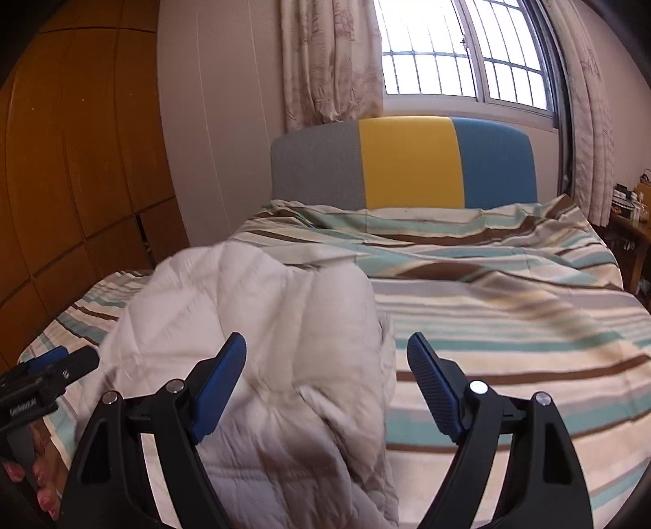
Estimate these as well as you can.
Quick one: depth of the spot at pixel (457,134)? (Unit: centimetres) It's roughly 75.7 cm from the lens.
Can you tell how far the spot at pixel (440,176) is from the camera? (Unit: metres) About 0.808 m.
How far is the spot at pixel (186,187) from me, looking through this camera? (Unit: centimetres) Maybe 146.2 cm.
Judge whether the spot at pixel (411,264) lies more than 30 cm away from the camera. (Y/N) Y
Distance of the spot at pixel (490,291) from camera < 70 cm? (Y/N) Y
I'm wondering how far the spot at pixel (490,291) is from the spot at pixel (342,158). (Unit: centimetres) Approximately 74.8 cm.
